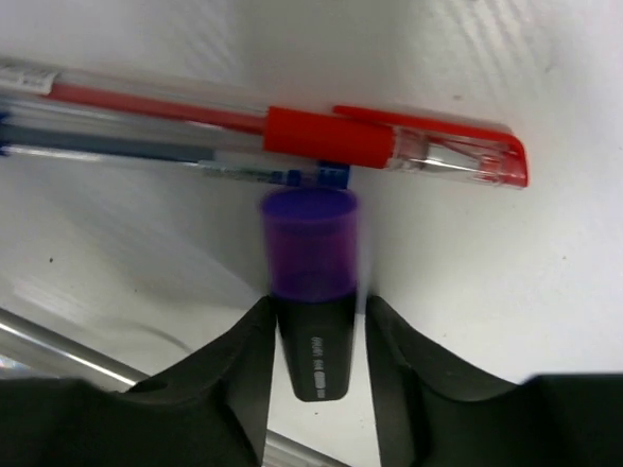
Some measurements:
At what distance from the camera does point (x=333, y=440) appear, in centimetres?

22.9 centimetres

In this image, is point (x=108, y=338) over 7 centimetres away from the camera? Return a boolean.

true

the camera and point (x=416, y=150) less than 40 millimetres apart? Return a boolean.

false

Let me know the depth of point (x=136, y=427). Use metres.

0.044 metres

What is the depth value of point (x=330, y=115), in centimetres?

9.9 centimetres

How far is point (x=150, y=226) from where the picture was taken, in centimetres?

12.6 centimetres

